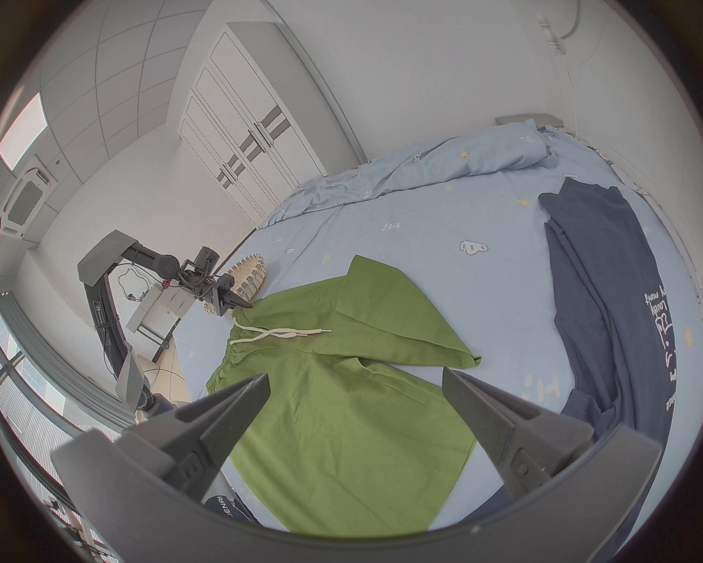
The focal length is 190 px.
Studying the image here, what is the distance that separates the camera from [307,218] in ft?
2.904

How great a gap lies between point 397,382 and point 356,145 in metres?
1.875

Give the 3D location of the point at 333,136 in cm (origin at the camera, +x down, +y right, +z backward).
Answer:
(-120.5, -14.2, -134.4)

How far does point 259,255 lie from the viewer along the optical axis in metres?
0.640

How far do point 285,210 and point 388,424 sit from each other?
1162mm

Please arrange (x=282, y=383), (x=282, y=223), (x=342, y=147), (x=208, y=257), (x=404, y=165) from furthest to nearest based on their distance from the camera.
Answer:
(x=342, y=147) > (x=282, y=223) > (x=404, y=165) > (x=208, y=257) > (x=282, y=383)

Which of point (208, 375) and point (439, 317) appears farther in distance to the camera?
point (208, 375)

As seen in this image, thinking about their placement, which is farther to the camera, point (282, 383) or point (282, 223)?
point (282, 223)

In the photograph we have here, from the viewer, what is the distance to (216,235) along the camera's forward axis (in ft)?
9.171

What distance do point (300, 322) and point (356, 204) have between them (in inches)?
20.93

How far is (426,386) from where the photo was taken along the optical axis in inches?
7.88

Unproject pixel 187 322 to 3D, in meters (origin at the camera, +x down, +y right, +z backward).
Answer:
(0.223, -0.900, -0.835)

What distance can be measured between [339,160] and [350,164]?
12.9 cm

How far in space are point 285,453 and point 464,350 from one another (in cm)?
28.5

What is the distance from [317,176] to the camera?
54.34 inches

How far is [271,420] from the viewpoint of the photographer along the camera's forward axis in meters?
0.257

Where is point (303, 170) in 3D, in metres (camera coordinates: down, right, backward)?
(-0.896, -0.384, -1.382)

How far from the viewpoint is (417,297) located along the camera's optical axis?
0.295m

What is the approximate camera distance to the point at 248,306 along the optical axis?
42.7 cm

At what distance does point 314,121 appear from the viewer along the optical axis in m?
1.173

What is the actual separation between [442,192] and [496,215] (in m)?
0.200

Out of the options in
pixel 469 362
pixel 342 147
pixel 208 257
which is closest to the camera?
pixel 469 362

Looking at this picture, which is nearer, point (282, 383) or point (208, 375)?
point (282, 383)
